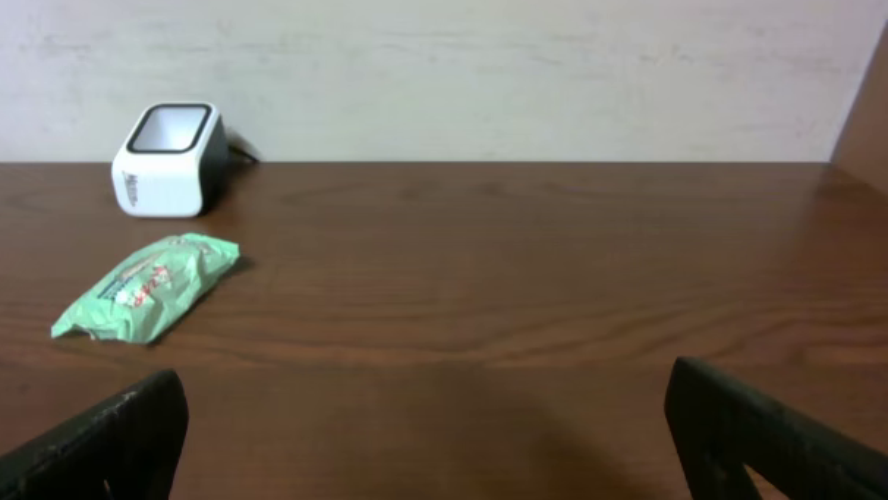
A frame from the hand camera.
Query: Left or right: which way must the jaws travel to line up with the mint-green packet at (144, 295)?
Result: left
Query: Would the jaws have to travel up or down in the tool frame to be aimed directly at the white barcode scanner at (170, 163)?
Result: down
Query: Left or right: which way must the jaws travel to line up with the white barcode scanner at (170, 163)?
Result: left
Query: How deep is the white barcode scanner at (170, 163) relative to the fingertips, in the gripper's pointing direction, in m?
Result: about 0.373 meters
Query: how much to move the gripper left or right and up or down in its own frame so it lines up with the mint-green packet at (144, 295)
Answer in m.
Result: left 0.190 meters, then down 0.105 meters
